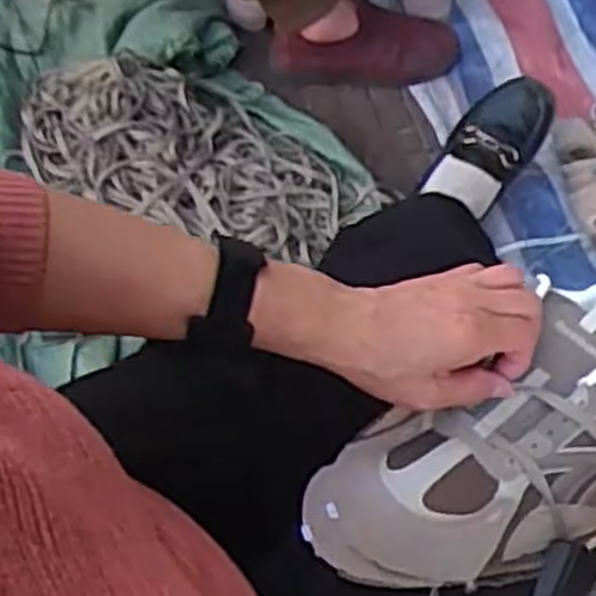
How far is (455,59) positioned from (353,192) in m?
0.251

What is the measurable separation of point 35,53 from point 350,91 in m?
0.372

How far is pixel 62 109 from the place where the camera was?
1.076 meters

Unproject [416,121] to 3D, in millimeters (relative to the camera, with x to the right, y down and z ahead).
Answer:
(147, -218, 1168)

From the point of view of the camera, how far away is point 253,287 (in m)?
0.507

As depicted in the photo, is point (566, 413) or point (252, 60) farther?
point (252, 60)

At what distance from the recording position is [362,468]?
54.1 centimetres

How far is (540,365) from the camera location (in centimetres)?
57.7

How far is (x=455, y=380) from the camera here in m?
0.544

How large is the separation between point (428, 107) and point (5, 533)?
3.145 feet

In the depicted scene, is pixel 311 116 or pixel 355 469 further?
pixel 311 116

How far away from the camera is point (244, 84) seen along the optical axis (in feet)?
3.759

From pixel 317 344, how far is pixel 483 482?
12.6 centimetres

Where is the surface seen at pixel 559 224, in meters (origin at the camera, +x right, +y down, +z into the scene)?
(0.298, -0.083, 1.067)

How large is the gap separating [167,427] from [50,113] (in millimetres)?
603

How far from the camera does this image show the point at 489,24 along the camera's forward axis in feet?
4.004

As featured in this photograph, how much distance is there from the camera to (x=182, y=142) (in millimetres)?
1080

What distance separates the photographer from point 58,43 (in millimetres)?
1141

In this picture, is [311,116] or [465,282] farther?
[311,116]

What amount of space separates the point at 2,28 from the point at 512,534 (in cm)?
91.3

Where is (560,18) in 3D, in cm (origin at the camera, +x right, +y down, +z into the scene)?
(34.4, -36.7, 122.0)
